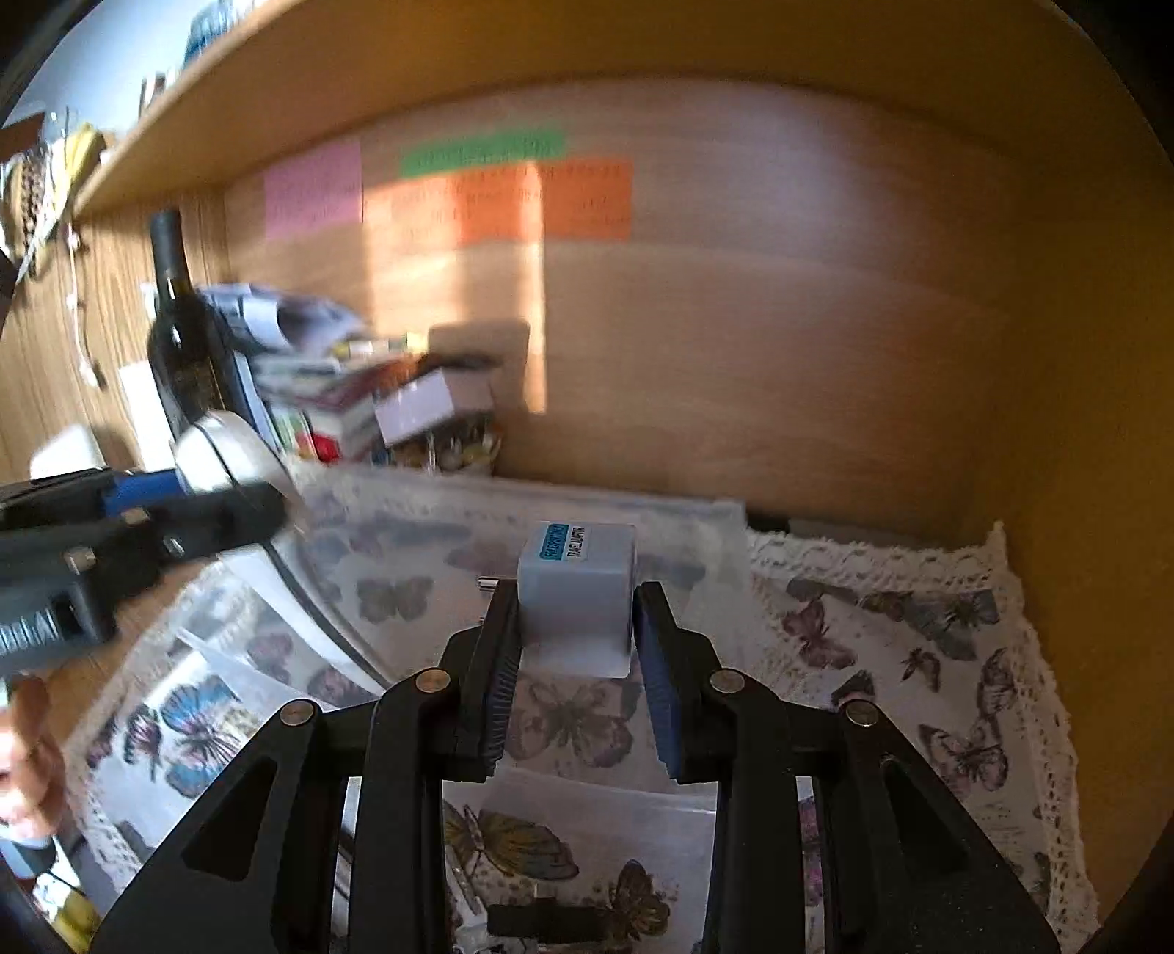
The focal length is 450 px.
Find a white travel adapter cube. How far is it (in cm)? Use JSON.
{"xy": [577, 571], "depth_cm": 10.6}
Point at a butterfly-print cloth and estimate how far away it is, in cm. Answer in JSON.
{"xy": [401, 548], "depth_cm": 30.6}
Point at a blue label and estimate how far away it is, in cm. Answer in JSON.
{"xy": [556, 534], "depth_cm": 11.7}
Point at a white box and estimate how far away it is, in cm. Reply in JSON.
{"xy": [442, 395], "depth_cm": 30.9}
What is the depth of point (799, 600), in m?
0.258
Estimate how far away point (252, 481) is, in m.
0.105
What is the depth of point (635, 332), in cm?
31.7
